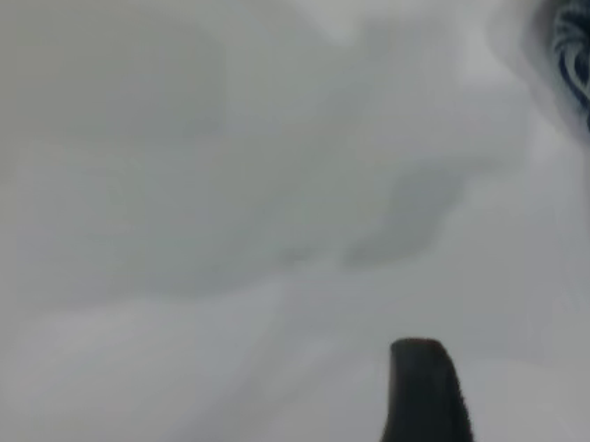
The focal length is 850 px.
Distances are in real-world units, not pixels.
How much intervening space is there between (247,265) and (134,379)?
0.04m

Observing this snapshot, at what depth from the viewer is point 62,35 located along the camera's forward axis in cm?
16.9

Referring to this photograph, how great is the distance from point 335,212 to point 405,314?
40mm

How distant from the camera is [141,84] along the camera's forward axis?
0.586ft

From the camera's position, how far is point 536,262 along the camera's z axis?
235 millimetres

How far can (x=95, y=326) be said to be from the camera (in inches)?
7.90

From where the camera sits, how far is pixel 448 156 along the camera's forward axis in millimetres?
210

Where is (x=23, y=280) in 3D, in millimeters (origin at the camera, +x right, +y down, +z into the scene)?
(-60, 13, 190)

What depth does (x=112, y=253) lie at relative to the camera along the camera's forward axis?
0.634 ft

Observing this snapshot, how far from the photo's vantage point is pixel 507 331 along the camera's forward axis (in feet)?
0.80

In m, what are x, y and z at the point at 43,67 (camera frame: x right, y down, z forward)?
(-0.050, -0.031, 0.171)

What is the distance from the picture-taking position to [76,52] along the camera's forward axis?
17.2cm

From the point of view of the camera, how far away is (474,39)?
0.649ft

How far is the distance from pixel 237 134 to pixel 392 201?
0.04 meters

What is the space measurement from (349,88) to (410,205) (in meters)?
0.04

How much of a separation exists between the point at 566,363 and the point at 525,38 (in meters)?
0.11

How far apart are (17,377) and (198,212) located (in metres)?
0.06

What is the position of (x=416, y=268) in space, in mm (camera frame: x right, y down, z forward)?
(32, 12, 223)
